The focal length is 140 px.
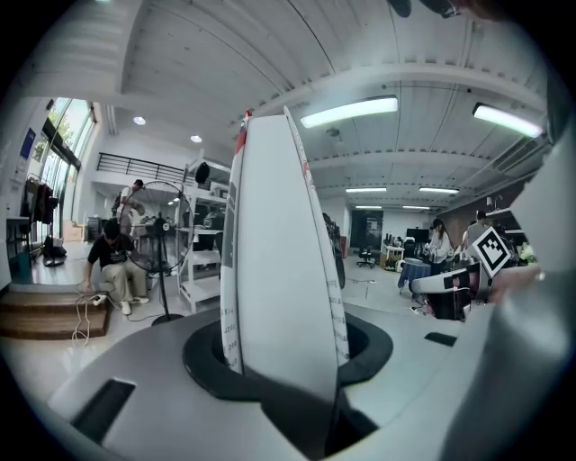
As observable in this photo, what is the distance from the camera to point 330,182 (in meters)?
4.434

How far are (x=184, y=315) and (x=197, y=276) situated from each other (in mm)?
849

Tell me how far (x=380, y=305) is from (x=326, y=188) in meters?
4.250

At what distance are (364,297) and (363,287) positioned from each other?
19.76 inches

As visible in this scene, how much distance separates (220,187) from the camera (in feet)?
5.898

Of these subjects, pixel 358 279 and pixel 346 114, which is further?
pixel 358 279

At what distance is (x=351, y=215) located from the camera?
633.5 centimetres

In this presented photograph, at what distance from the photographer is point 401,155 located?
2.159 meters

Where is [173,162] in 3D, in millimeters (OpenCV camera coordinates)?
(-5806, -3554, 5310)

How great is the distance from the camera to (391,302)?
1.903 meters

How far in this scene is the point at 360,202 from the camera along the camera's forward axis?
5900mm

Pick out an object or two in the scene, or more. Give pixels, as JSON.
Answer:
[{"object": "book", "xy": [278, 253]}]

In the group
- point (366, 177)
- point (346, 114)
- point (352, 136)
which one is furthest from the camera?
point (366, 177)

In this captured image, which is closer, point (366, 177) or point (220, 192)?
point (220, 192)

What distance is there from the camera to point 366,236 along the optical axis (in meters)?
6.049

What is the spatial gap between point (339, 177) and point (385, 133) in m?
2.202

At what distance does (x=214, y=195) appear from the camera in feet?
5.740

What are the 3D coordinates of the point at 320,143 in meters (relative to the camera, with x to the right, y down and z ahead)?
(0.705, -1.837, 2.495)
